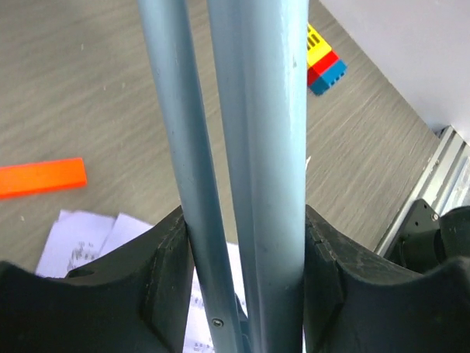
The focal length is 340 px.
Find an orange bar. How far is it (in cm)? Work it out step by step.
Position in the image: (59, 174)
Edge pixels: (36, 162), (40, 192)
Apparent size = √((40 − 36)² + (192 − 162)²) = 30 px
Real size ≈ 2.9 cm
Distance from the camera = focal length × real size ÷ apparent size = 340 × 2.9 ÷ 30 = 32.9 cm
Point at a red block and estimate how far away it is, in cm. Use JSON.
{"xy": [319, 67], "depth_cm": 50.3}
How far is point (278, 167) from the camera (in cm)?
9.1
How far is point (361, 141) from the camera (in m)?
0.532
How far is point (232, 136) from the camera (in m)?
0.099
